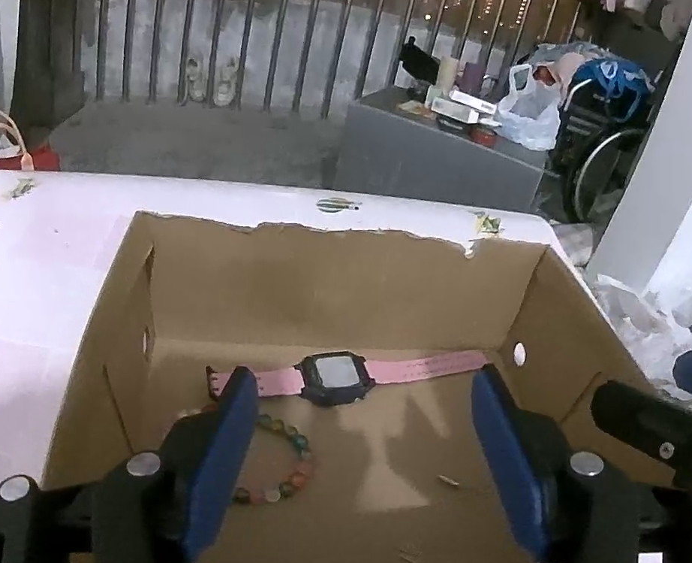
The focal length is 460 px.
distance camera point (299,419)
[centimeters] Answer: 29.3
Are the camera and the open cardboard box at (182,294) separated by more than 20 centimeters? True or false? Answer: true
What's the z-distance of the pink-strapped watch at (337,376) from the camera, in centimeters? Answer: 31.1
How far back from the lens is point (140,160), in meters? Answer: 1.561
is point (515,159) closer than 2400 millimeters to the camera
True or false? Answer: true
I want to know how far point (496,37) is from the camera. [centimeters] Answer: 197.4
